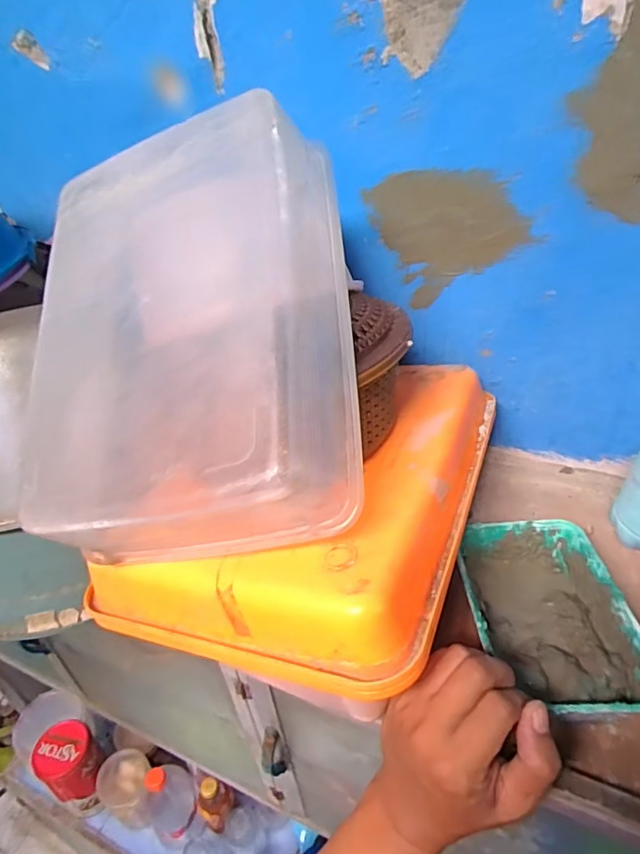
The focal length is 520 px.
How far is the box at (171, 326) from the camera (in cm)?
34.3
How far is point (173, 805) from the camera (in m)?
0.880
